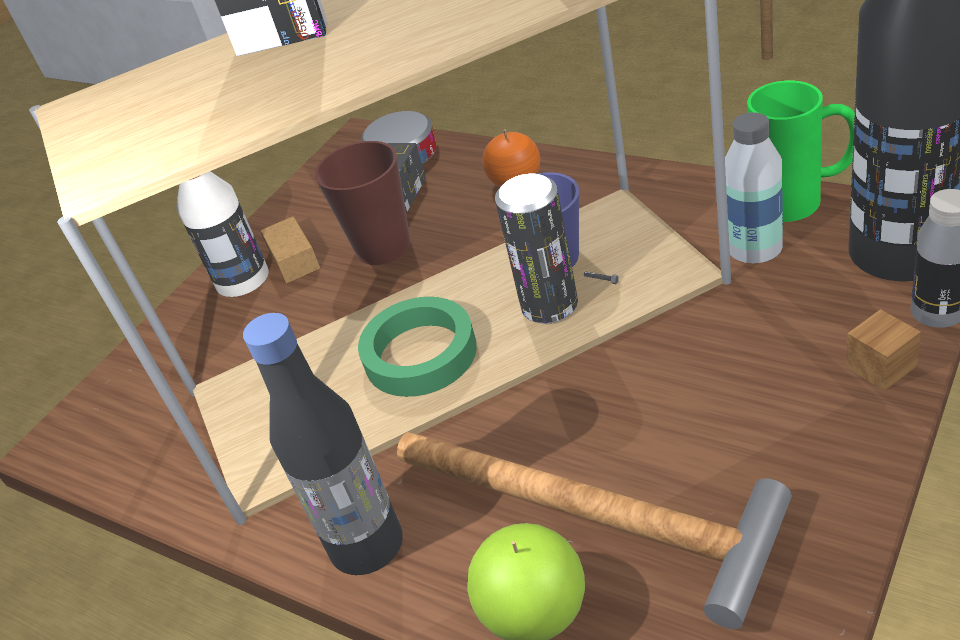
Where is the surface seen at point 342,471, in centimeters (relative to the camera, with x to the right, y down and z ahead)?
(-9.5, 10.4, 70.8)

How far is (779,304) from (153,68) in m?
0.554

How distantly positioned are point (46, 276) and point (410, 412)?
187.5cm

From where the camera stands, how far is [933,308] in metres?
0.834

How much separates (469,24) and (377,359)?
12.43 inches

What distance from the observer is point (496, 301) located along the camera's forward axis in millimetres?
970

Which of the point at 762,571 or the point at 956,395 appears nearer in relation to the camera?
the point at 762,571

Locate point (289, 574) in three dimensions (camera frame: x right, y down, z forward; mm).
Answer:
(-147, 197, 795)

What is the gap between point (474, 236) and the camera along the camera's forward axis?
1.065 meters

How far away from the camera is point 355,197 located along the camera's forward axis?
992mm

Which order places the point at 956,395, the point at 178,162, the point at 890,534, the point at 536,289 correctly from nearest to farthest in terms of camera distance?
1. the point at 178,162
2. the point at 890,534
3. the point at 536,289
4. the point at 956,395

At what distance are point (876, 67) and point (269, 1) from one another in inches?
17.87

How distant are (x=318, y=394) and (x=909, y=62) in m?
0.491

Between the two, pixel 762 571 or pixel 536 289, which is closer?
pixel 762 571

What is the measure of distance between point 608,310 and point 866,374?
0.228 metres

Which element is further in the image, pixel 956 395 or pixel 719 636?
pixel 956 395

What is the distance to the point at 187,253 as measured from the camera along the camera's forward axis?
2421 mm

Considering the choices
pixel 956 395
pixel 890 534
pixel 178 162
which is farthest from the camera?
pixel 956 395

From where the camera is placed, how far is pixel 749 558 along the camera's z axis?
695mm

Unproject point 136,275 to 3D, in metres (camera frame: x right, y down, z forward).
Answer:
(-0.801, -0.104, 2.397)

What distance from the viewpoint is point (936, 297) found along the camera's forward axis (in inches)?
32.51

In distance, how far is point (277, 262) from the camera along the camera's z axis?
3.448 feet

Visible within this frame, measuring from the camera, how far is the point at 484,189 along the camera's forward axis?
1.124 meters
